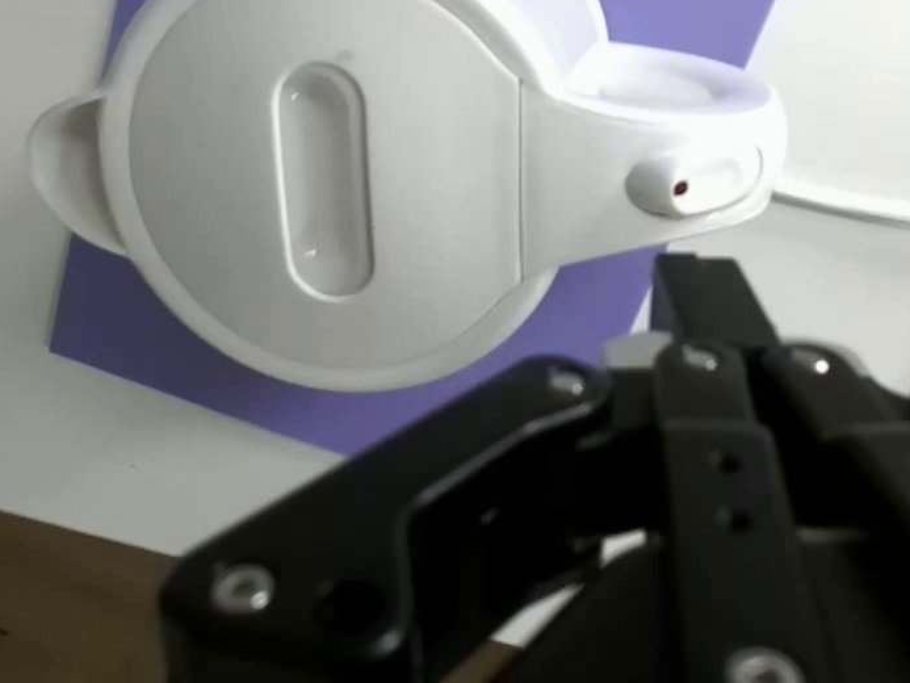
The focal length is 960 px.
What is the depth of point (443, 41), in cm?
22.8
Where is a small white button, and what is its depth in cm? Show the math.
Pixel: (688, 181)
Opposite edges: (690, 150), (699, 214)
Size in pixels = √((699 - 690)² + (214 - 150)²) = 65 px
True size ≈ 1.7 cm
Distance = focal length × true size / size in pixels = 960 × 1.7 / 65 = 25.1 cm
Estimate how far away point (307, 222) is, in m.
0.246
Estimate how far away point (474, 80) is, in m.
0.232
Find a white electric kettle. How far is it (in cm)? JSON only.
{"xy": [373, 135], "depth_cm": 23.5}
